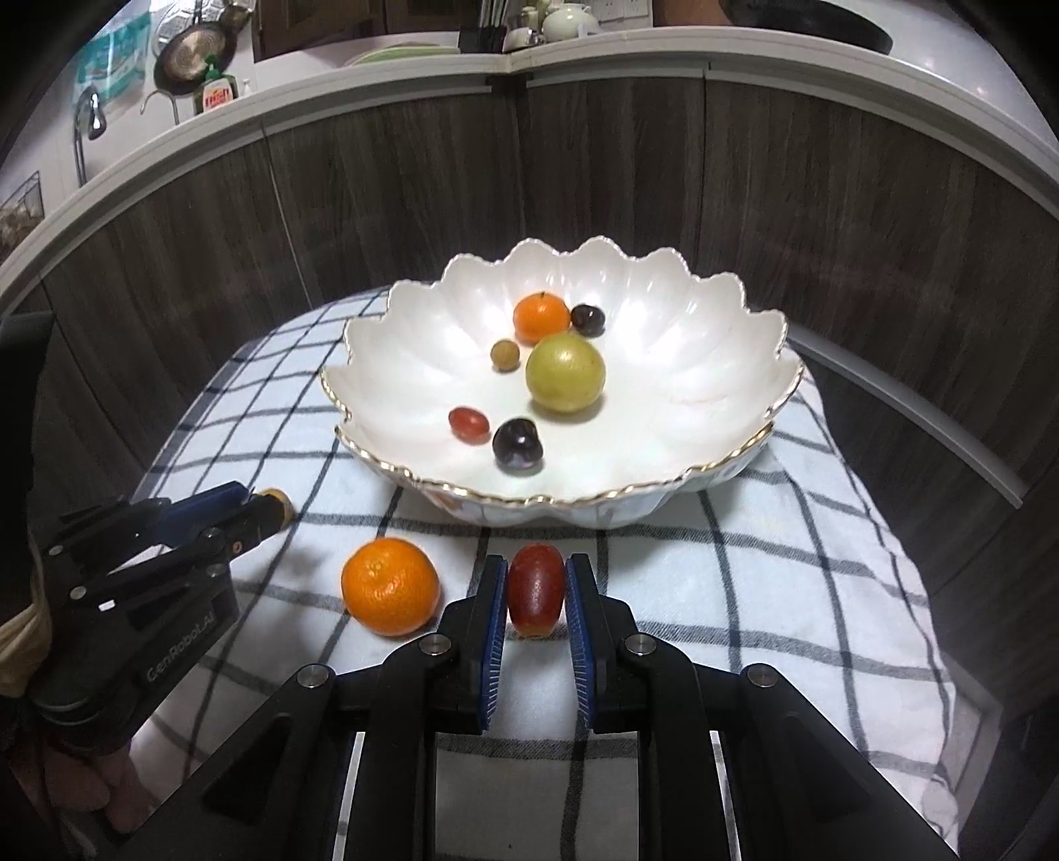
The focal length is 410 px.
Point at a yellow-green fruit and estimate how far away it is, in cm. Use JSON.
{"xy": [564, 365], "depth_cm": 22.6}
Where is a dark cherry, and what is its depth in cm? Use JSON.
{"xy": [516, 444], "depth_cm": 21.2}
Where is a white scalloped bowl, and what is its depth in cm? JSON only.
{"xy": [700, 371], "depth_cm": 26.5}
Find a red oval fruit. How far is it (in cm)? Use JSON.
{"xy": [535, 575], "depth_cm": 11.6}
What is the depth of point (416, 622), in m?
0.16
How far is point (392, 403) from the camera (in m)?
0.25
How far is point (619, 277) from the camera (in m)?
0.32
